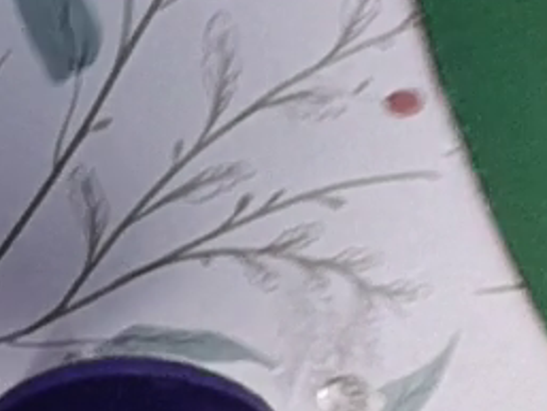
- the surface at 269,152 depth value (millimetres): 137
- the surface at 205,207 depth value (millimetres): 137
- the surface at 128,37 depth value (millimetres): 128
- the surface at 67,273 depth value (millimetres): 135
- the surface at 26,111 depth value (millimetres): 127
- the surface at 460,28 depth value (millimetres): 139
